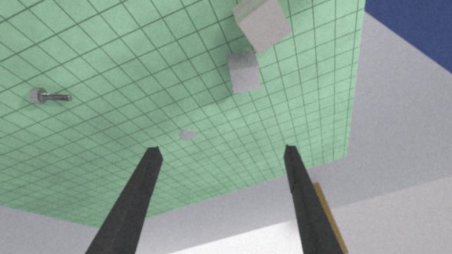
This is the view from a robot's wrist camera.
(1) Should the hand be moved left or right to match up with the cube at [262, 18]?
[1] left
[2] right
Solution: 2
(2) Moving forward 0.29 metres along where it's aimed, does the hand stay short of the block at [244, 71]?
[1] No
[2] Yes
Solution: 1
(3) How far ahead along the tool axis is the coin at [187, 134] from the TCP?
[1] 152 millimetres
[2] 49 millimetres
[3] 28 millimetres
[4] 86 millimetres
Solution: 1
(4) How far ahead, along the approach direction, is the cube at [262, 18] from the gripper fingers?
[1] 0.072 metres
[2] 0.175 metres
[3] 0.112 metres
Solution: 3
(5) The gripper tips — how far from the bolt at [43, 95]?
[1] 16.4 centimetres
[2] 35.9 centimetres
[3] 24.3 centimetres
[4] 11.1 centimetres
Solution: 3
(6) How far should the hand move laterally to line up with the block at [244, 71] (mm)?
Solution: Right 18 millimetres.
